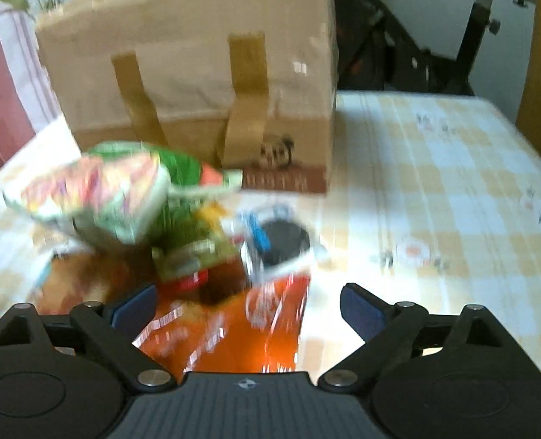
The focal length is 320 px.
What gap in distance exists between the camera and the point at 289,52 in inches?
8.03

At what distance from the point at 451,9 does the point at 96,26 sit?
1309 mm

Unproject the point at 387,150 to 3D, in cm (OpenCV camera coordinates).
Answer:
(13.6, -7.9, 34.4)

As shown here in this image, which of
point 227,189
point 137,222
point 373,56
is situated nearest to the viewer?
point 137,222

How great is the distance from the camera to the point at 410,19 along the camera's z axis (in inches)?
43.07

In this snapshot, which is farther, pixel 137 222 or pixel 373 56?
pixel 373 56

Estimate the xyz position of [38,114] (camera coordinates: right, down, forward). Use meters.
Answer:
(-0.526, -0.238, 0.554)

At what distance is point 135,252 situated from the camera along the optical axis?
0.222 metres

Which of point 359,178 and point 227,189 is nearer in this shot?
point 227,189

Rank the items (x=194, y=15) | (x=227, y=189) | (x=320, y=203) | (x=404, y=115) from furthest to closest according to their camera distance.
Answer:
(x=404, y=115) → (x=320, y=203) → (x=227, y=189) → (x=194, y=15)

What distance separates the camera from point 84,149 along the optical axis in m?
0.315

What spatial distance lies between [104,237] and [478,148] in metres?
0.413

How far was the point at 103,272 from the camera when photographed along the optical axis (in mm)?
207

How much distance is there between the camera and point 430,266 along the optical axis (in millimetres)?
228

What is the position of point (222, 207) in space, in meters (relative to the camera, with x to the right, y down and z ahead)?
(-0.045, -0.011, 0.291)

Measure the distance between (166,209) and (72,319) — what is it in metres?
0.136

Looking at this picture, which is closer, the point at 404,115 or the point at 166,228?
the point at 166,228

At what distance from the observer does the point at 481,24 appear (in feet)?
2.211

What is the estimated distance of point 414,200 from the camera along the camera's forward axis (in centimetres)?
28.2

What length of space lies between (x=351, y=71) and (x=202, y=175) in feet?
4.022

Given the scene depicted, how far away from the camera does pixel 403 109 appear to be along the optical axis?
41.9 cm

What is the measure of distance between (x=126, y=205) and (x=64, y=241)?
0.180m

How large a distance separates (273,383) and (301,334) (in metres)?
0.154
